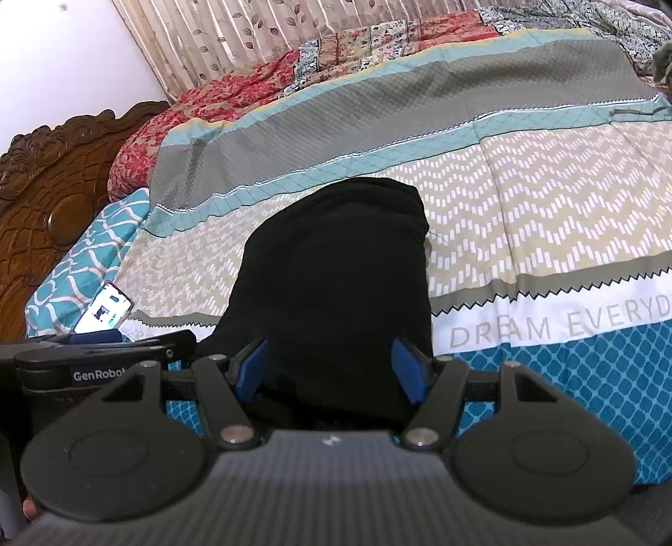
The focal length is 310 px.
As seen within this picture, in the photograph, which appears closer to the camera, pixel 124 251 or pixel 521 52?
pixel 521 52

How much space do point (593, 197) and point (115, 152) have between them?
1.447 meters

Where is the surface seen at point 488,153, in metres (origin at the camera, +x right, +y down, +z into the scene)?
(0.214, -0.156, 0.361)

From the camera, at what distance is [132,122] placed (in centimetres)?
110.3

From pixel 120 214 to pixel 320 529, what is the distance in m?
0.996

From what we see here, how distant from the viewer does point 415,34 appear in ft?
2.629

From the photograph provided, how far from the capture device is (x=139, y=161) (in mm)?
852

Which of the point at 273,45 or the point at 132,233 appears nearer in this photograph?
the point at 132,233

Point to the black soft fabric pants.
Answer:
(336, 290)

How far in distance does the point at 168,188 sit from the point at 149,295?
44.8cm

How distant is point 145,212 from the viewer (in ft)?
2.647

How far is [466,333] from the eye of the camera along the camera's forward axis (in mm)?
217

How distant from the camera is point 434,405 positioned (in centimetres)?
6.7

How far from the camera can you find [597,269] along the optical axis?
0.184 meters

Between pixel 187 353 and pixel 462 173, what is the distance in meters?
0.372

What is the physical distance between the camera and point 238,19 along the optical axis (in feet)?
3.460

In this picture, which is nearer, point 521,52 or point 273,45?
point 521,52

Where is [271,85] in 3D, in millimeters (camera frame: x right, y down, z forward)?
(-199, -657, 962)
